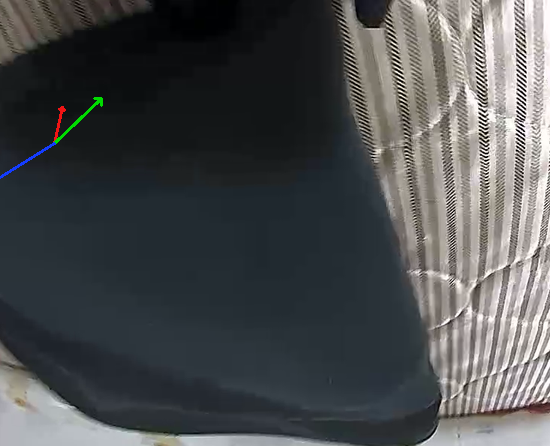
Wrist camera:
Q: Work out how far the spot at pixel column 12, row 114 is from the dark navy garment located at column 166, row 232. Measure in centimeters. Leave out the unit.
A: 5.8
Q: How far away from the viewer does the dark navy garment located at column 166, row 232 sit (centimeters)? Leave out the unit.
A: 12.3
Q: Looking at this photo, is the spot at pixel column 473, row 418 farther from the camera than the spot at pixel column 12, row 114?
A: yes
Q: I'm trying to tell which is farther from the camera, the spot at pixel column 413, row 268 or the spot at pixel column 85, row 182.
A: spot at pixel column 413, row 268
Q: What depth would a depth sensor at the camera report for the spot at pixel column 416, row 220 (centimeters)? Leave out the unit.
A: 21.4
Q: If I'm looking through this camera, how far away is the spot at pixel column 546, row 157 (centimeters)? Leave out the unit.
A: 17.3
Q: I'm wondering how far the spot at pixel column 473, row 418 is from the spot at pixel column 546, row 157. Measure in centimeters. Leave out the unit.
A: 32.9
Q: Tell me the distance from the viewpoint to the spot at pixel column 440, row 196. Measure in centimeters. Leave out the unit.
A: 19.9
